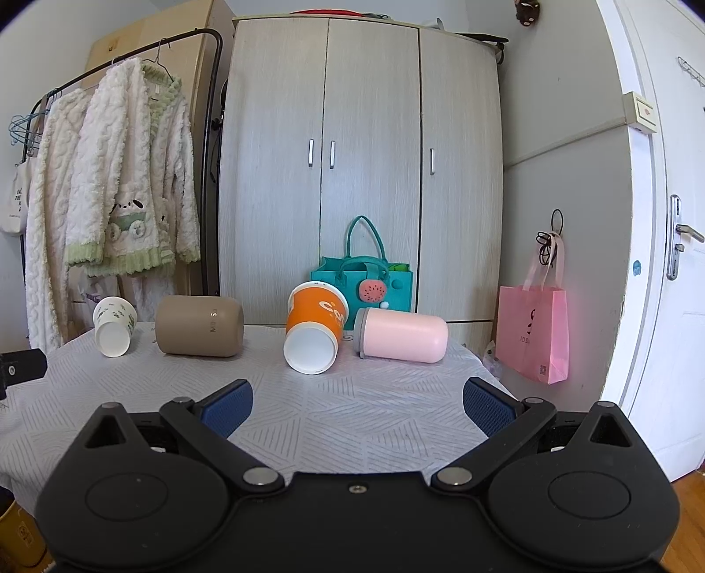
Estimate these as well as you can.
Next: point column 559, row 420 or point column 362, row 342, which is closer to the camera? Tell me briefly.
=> Point column 559, row 420, I think.
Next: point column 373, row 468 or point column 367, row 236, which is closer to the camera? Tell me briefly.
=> Point column 373, row 468, I think.
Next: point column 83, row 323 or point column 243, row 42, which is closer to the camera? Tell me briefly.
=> Point column 243, row 42, I think.
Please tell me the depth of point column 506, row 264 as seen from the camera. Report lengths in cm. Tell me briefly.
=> 119.8 centimetres, roughly.
